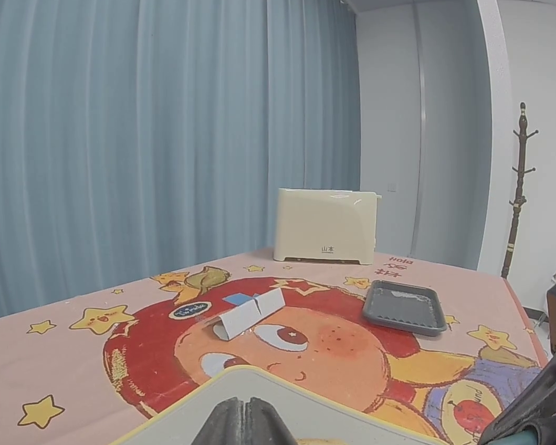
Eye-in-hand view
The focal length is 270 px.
Q1. Would you say the cream toaster at x=325, y=224 or the black plate at x=403, y=304 is farther from the camera?
A: the black plate B: the cream toaster
A1. B: the cream toaster

Q2. Would you say the spot at pixel x=116, y=107 or the spot at pixel x=433, y=96 is farther from the camera?
A: the spot at pixel x=433, y=96 B: the spot at pixel x=116, y=107
A2. A: the spot at pixel x=433, y=96

Q3. Would you say the spot at pixel x=473, y=227 or the spot at pixel x=277, y=71 is farther from the camera?
A: the spot at pixel x=277, y=71 B: the spot at pixel x=473, y=227
A3. B: the spot at pixel x=473, y=227

Q4. Would you say the spot at pixel x=460, y=250 or the spot at pixel x=426, y=401 is farther from the camera?
A: the spot at pixel x=460, y=250 B: the spot at pixel x=426, y=401
A4. A: the spot at pixel x=460, y=250

Q5. For this image, determine the depth of the spot at pixel x=451, y=163.
A: 2.47 meters B: 14.34 meters C: 7.98 meters D: 4.44 meters
A5. A: 2.47 meters

Q6. What's the length of the vector from the cream toaster at x=325, y=224 to the spot at pixel x=433, y=96?
A: 2.67 meters B: 5.83 meters C: 12.72 meters
A6. A: 2.67 meters

Q7. What's the spatial distance between the black plate at x=403, y=304 and the spot at pixel x=460, y=250?
A: 4.98 meters B: 2.67 meters
A7. B: 2.67 meters

Q8. How far apart are the spot at pixel x=277, y=71 and the spot at pixel x=116, y=107 in real space, point to point?
A: 2.29 meters B: 1.06 meters C: 4.96 meters
A8. B: 1.06 meters

